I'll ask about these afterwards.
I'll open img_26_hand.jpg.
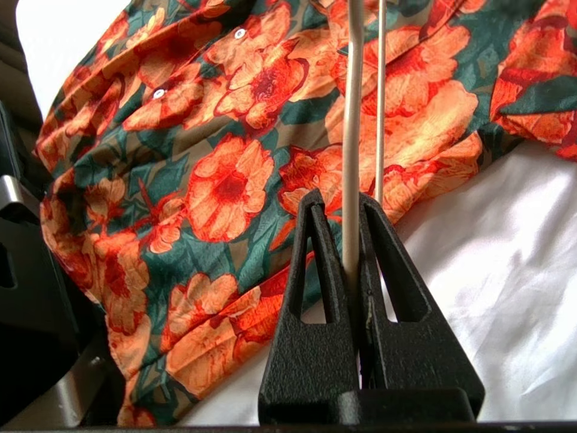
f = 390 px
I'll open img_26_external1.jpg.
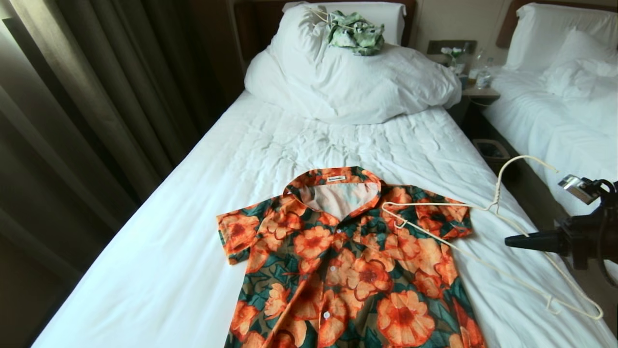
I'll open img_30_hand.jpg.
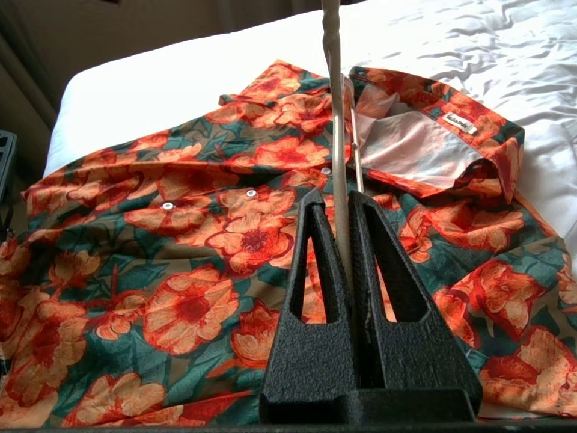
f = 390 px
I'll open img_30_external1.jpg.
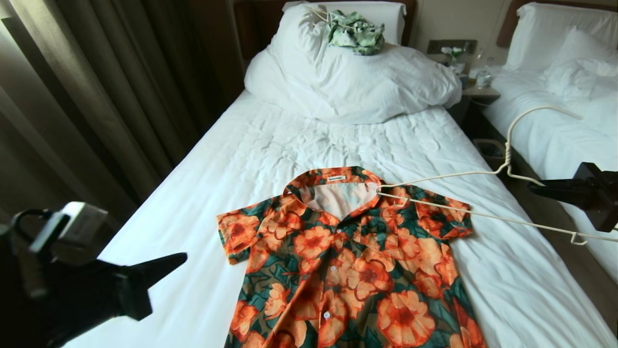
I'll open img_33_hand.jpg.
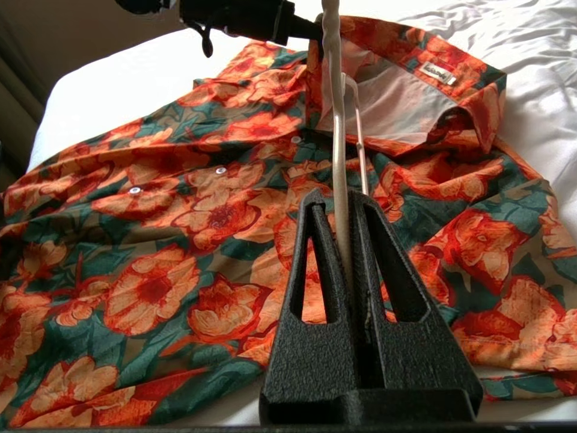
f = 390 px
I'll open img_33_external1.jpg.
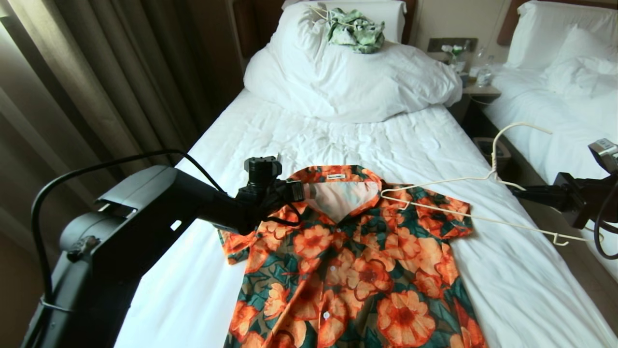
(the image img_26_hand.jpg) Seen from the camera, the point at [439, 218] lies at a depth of 24.4 centimetres.
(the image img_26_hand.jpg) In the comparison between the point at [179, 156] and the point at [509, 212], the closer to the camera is the point at [509, 212].
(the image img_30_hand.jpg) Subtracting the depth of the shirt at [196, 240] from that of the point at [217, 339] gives -10.4 centimetres.
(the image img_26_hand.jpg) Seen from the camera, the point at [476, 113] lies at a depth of 24.3 centimetres.
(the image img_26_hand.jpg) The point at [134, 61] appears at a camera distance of 44.6 centimetres.
